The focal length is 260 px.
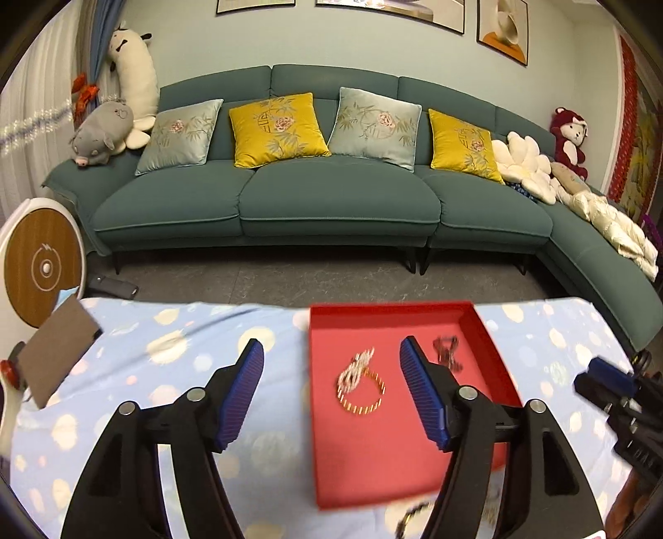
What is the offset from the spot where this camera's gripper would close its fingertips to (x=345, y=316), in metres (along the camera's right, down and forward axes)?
(0.017, 0.015, 0.207)

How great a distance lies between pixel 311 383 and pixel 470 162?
4.082 feet

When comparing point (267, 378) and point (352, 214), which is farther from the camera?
point (352, 214)

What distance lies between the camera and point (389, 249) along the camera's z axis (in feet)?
4.012

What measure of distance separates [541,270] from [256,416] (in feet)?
5.544

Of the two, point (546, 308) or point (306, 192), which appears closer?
point (546, 308)

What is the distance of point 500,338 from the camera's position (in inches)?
13.70

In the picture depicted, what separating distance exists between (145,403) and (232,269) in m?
0.868

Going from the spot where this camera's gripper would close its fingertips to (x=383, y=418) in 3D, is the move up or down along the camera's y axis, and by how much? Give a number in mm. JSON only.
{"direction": "down", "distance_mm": 123}

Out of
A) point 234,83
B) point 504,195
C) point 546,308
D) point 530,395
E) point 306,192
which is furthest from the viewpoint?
point 234,83

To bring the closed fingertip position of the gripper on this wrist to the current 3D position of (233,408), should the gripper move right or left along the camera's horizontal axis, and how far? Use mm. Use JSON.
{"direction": "left", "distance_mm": 35}

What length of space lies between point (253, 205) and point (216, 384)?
0.784 m

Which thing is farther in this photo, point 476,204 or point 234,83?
point 234,83

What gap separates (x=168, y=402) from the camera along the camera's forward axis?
0.781 ft

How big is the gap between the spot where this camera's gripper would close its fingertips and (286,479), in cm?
18.4

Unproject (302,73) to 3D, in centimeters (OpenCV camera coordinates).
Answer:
(-16.2, -110.2, 104.6)

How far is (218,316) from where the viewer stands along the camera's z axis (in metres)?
0.347

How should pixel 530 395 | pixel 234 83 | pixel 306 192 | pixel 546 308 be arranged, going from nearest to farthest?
1. pixel 530 395
2. pixel 546 308
3. pixel 306 192
4. pixel 234 83

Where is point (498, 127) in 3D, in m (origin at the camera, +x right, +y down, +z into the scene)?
(1.074, -0.982, 1.195)

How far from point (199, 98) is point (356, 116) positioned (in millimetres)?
884

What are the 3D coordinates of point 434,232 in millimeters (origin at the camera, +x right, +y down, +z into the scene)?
(383, -174, 902)

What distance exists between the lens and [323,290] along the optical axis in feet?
3.241

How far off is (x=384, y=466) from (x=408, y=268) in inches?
38.74

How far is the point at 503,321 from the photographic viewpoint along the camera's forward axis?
378 millimetres

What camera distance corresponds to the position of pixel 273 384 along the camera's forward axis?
0.923 feet

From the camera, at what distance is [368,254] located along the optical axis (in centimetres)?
118.6

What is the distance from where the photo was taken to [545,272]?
1.200 meters
